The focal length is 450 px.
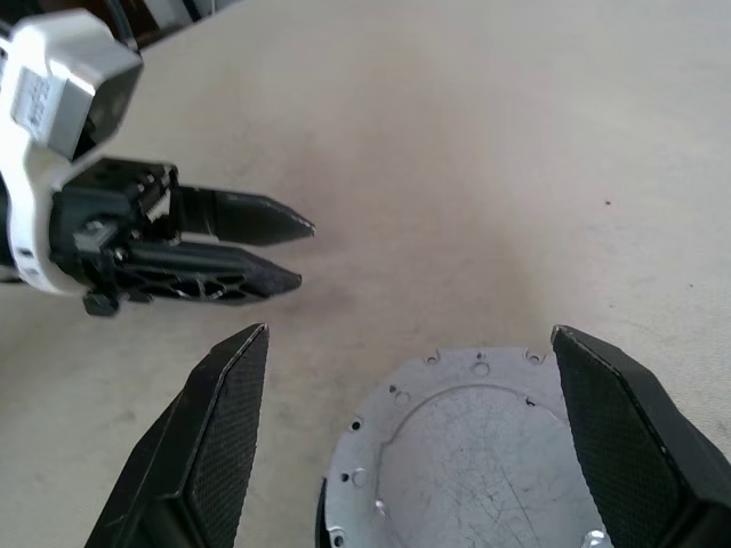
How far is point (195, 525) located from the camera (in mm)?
62

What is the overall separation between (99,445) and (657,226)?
0.850ft

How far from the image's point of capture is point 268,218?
214 millimetres

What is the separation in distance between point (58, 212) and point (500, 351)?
0.167m

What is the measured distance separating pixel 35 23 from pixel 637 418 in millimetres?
193

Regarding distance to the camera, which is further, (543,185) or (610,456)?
(543,185)

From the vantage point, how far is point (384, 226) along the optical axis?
229mm

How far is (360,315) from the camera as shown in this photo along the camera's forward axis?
0.198 m

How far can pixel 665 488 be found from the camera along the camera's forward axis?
0.063 meters

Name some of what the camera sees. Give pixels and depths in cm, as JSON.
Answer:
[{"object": "lid", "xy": [468, 446], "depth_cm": 12.3}]

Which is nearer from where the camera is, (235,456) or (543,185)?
(235,456)

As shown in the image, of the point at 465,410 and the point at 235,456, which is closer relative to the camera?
the point at 235,456

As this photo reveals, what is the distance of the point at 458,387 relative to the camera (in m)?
0.133

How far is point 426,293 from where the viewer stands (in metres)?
0.196

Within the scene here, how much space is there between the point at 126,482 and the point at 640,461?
0.252ft

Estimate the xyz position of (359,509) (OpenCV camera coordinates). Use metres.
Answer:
(0.000, 0.063, 0.119)

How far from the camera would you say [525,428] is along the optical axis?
0.121 m

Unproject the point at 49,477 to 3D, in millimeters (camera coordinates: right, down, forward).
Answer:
(-136, 90, 193)
